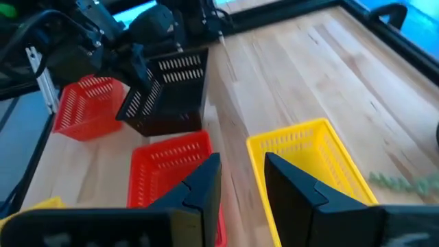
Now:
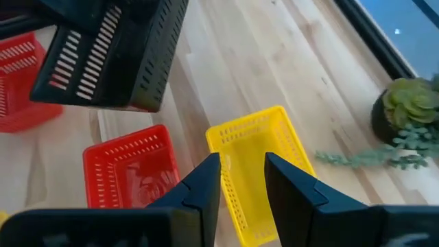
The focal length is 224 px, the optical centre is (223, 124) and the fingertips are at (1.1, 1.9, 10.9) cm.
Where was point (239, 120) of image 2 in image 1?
[279, 131]
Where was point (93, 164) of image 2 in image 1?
[138, 167]
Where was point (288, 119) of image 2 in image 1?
[335, 135]
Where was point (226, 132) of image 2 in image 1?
[267, 145]
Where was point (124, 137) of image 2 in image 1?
[169, 141]
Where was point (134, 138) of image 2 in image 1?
[178, 143]
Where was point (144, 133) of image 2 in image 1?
[187, 139]
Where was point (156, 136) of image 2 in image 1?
[199, 145]
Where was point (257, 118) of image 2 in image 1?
[299, 131]
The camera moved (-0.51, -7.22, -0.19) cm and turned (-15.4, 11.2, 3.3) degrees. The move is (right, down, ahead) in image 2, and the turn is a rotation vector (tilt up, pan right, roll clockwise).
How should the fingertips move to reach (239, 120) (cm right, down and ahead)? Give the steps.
In image 1: (279, 131)
Lens distortion: small
Corrected for the turn = (279, 131) rotated by (15.4, -11.2, -3.3) degrees = (233, 68)
Shift in y = 68 - 120 = -52 px
Pixels from centre = 68 - 124 = -56 px
Depth = (focal length * move down - pixels from centre * move ahead) / shift = (224 * (-7.22) - (-56) * (-0.19)) / (-52) = (-1617.28 - 10.64) / (-52) = -1627.92 / (-52) = 31.3 cm
Right of the camera = (x - centre x) * depth / focal length = (239 - 223) * 31.3 / 224 = 2.2 cm
Down from the camera = (y - centre y) * depth / focal length = (120 - 124) * 31.3 / 224 = -0.6 cm
From the fingertips = (right, down, depth) - fingertips = (2.2, -0.6, 31.3) - (1.1, 1.9, 10.9) = (1.1, -2.5, 20.4) cm
Would closing now pinch that exact spot? no
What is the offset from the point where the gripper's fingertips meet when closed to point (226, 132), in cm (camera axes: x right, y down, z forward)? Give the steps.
In image 1: (267, 145)
Lens distortion: small
Corrected for the turn = (267, 145) rotated by (15.4, -11.2, -3.3) degrees = (222, 83)
Shift in y = 83 - 132 = -49 px
Pixels from centre = 83 - 124 = -41 px
Depth = (focal length * move down - pixels from centre * move ahead) / shift = (224 * (-7.22) - (-41) * (-0.19)) / (-49) = (-1617.28 - 7.79) / (-49) = -1625.07 / (-49) = 33.2 cm
Right of the camera = (x - centre x) * depth / focal length = (226 - 223) * 33.2 / 224 = 0.4 cm
Down from the camera = (y - centre y) * depth / focal length = (132 - 124) * 33.2 / 224 = 1.2 cm
From the fingertips = (right, down, depth) - fingertips = (0.4, 1.2, 33.2) - (1.1, 1.9, 10.9) = (-0.7, -0.7, 22.3) cm
Would closing now pinch that exact spot? no
